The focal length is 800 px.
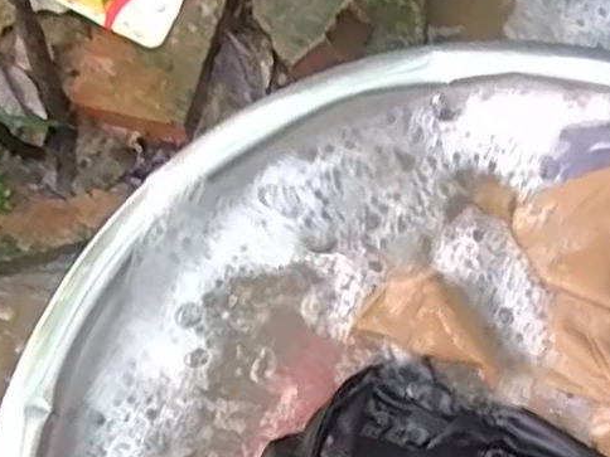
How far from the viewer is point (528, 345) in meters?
0.530

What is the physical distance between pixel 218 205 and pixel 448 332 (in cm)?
18.2

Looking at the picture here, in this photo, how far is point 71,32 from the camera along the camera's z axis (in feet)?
2.488

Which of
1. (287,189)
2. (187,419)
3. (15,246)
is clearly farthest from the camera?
(15,246)

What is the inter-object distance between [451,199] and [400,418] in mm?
165

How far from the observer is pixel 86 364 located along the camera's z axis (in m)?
0.520

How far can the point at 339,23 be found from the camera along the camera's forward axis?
2.351ft

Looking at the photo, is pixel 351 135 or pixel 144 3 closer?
pixel 351 135

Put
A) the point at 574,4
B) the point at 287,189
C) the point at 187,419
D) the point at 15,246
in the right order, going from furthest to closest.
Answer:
the point at 574,4, the point at 15,246, the point at 287,189, the point at 187,419

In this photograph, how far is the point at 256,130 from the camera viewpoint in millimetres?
572

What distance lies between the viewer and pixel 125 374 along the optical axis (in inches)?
20.79

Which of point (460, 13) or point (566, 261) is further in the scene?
point (460, 13)

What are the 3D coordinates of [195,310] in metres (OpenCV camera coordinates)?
(-0.072, 0.056, 0.547)

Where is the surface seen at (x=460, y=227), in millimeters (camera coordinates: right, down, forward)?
(112, -1, 566)

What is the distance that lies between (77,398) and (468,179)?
307 mm

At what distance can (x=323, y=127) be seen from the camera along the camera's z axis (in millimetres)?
590

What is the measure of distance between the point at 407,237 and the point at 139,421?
21.9 centimetres

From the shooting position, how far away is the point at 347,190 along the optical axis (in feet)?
1.917

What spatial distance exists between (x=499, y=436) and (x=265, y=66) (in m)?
0.415

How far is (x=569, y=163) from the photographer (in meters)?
0.574

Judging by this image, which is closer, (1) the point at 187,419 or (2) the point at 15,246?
(1) the point at 187,419

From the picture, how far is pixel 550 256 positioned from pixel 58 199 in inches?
16.29

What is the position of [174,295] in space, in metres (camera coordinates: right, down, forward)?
(-0.087, 0.046, 0.554)
